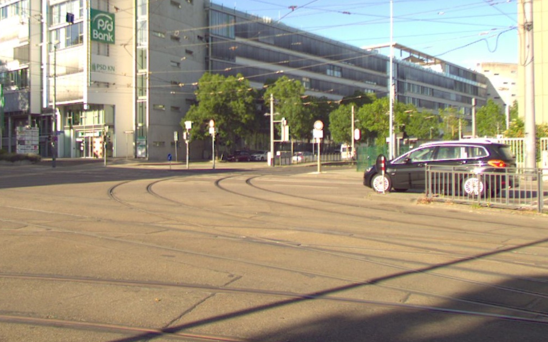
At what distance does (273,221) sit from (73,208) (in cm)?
633

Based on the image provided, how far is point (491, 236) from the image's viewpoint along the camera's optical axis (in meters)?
10.3

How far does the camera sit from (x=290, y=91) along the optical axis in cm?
7482

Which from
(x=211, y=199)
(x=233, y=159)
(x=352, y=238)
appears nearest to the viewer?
(x=352, y=238)

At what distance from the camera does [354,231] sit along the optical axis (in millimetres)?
10692

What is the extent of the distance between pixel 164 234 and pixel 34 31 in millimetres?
69851

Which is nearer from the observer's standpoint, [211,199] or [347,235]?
[347,235]

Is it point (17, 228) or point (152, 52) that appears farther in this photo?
point (152, 52)

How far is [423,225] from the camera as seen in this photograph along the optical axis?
37.8 ft

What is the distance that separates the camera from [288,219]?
12499 mm

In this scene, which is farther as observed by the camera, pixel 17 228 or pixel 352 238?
pixel 17 228

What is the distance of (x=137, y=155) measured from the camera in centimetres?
6267

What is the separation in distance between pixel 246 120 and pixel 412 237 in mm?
57375

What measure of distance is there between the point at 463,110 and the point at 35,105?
53.2m

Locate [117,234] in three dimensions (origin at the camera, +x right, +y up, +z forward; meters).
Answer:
(-3.02, -1.19, 10.16)

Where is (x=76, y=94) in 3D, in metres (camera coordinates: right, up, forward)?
(-23.76, 8.96, 62.27)

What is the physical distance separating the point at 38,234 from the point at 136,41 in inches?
2237

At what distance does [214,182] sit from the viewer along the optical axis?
26893mm

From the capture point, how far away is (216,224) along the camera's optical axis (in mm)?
11637

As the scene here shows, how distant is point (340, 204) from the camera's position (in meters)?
15.7

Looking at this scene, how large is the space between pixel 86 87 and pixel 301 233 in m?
55.8

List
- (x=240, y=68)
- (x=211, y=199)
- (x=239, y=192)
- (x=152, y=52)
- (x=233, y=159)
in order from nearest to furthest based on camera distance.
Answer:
(x=211, y=199) < (x=239, y=192) < (x=152, y=52) < (x=233, y=159) < (x=240, y=68)

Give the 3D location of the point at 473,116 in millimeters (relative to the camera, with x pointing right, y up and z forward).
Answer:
(19660, 5431, 57006)
